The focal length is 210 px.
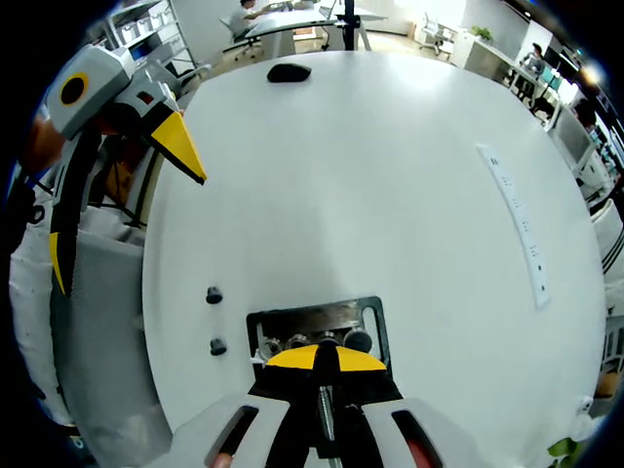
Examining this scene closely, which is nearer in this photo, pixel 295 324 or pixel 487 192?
pixel 295 324

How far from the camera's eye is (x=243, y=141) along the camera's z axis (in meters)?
0.272

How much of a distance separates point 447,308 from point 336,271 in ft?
0.429

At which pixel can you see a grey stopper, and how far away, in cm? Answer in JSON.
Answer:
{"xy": [358, 339], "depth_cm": 13.2}

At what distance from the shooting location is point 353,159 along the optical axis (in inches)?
9.85

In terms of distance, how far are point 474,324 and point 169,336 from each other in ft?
1.221

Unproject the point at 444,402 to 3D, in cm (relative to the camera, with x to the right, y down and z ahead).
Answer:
(14.1, 17.7, 15.7)

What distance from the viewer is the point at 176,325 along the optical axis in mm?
196

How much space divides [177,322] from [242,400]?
210 mm

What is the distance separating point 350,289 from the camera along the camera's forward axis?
203mm

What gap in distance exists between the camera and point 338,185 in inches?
9.38

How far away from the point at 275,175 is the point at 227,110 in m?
0.221

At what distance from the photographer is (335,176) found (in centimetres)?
24.3

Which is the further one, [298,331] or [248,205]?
[248,205]

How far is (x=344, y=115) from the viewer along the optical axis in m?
0.279

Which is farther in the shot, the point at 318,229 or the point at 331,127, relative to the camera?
the point at 331,127

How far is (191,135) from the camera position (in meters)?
0.293

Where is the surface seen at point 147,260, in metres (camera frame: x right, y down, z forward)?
(-0.254, 0.018, 0.223)
